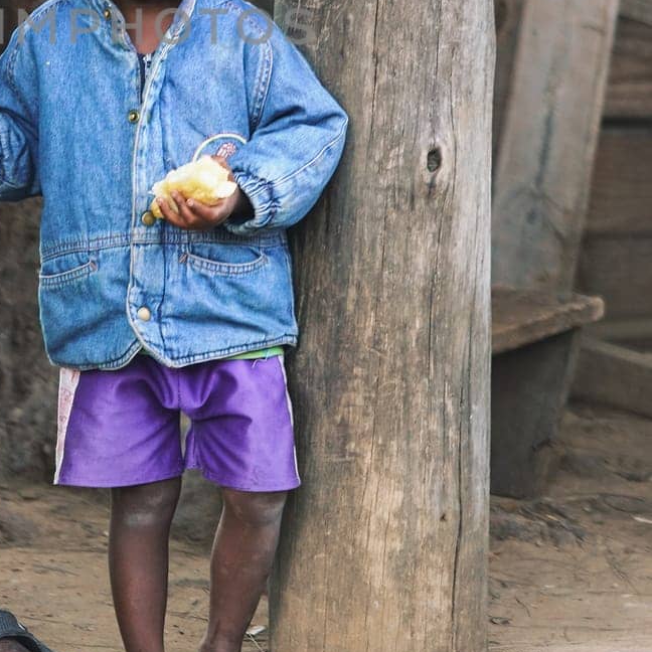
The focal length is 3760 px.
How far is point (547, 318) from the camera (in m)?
9.06
